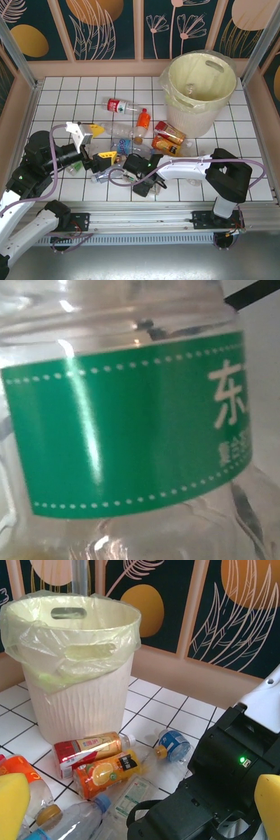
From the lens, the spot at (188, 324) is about 7 cm away.
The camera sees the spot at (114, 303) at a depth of 7 cm.
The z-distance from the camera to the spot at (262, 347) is 9 cm.
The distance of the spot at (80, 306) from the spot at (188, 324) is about 2 cm.
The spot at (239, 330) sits 8 cm from the camera.
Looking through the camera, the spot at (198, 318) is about 8 cm away.
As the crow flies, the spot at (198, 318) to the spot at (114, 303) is 2 cm.
